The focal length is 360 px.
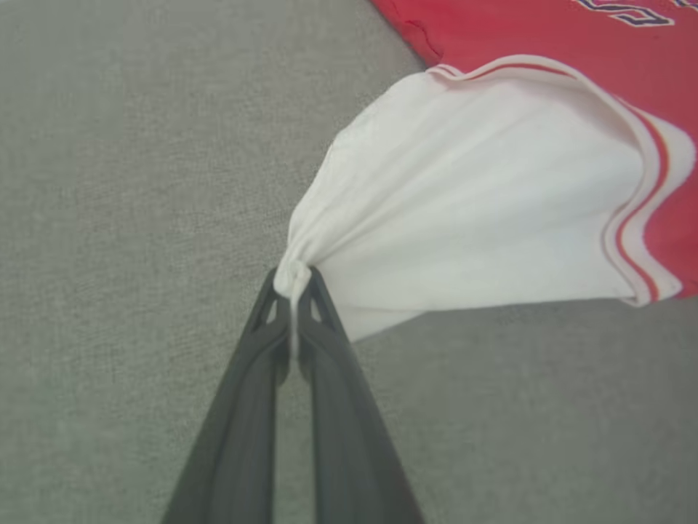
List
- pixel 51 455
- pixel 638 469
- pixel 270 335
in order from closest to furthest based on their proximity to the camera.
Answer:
pixel 270 335
pixel 51 455
pixel 638 469

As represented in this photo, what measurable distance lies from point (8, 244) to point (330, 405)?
0.211 m

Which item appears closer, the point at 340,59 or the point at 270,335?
the point at 270,335

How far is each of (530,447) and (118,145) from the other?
261mm

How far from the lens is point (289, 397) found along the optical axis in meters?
0.154

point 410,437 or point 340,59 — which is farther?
point 340,59

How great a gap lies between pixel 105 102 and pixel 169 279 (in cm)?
13.4

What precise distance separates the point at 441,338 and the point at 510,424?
0.151 feet

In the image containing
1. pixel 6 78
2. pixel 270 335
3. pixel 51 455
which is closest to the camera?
pixel 270 335

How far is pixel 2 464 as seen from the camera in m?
0.138

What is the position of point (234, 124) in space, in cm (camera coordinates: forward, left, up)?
(19.7, 6.6, 7.9)

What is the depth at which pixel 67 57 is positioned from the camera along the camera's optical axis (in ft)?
0.721

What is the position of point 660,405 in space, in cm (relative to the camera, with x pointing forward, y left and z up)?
(17.2, -14.1, -6.5)

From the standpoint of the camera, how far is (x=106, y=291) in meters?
0.162

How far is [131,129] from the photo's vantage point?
195mm

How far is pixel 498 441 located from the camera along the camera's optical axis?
0.527 ft

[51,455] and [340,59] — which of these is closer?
[51,455]

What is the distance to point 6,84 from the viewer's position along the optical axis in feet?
0.691

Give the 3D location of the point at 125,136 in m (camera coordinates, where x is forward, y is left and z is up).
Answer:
(0.193, 0.132, 0.074)

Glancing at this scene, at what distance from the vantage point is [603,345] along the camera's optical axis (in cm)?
17.5

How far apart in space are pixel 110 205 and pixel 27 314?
6.8 centimetres

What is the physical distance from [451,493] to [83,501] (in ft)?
0.513

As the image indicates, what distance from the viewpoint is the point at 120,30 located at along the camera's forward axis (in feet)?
0.759
